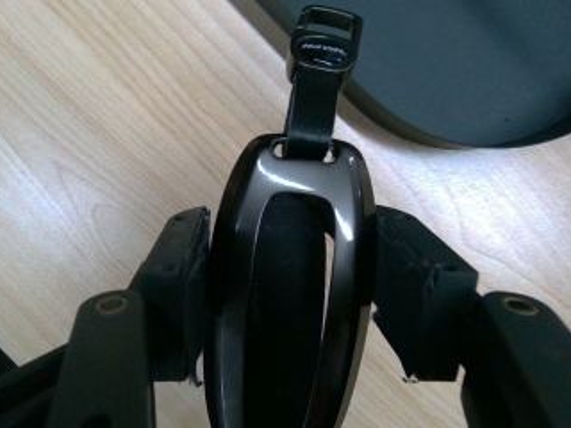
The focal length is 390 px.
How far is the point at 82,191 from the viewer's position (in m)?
0.20

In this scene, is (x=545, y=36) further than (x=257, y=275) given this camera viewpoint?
Yes

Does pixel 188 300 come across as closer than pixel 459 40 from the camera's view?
Yes

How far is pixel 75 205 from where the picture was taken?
0.20m

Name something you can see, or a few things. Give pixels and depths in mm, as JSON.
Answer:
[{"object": "dark oval tray", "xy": [484, 61], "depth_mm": 188}, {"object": "glossy dark oval loop-shaped handle", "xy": [288, 268], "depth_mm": 83}, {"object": "glossy black looped handle", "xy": [288, 295], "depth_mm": 83}]

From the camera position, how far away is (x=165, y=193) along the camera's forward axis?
197mm

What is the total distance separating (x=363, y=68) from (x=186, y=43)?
8.7cm

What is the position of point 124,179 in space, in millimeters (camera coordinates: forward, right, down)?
(196, -84, -18)

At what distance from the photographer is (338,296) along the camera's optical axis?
83 millimetres

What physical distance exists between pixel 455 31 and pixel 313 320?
0.17 m

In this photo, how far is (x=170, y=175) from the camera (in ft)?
0.64

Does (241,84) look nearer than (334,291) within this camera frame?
No

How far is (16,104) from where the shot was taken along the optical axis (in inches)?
7.58

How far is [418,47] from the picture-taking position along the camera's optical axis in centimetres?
18.8

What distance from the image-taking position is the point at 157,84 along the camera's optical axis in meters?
0.19

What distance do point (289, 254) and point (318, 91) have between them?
3.5cm

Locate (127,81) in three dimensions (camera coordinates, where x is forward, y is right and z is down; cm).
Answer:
(19.1, -8.0, -6.8)
